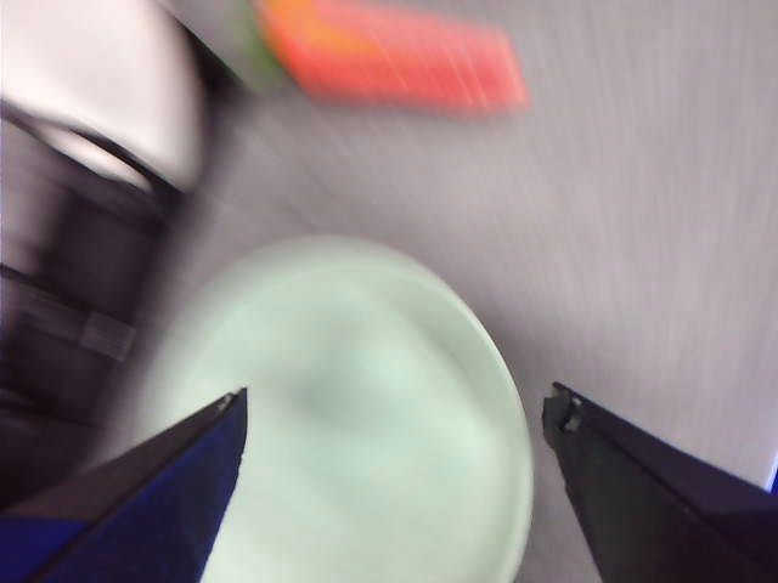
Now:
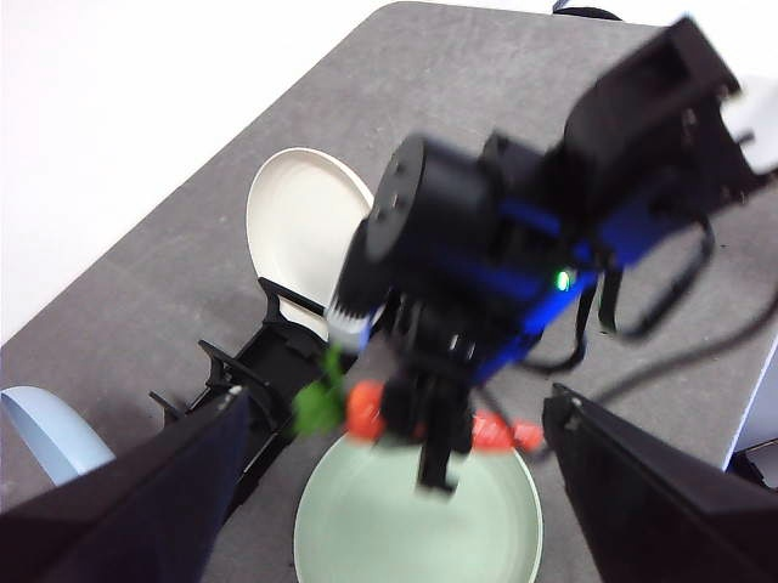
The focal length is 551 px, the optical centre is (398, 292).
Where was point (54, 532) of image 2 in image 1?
on the gripper
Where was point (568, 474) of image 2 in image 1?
on the gripper
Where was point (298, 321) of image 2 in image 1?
[105, 167]
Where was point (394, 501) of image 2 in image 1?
[298, 416]
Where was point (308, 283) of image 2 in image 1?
[92, 100]
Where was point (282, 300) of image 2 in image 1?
[67, 140]
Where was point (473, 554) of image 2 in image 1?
[426, 480]
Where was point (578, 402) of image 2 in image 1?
on the gripper
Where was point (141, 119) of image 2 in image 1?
out of view
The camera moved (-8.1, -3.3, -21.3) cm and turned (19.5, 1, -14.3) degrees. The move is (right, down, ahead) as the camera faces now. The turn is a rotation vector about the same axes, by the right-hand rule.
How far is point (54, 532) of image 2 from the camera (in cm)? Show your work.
Match in image 1: it moves with the camera, so can't triangulate
Depth ≈ 6.8 cm
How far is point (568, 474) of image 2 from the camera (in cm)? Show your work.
Match in image 1: it moves with the camera, so can't triangulate
Depth ≈ 11.9 cm
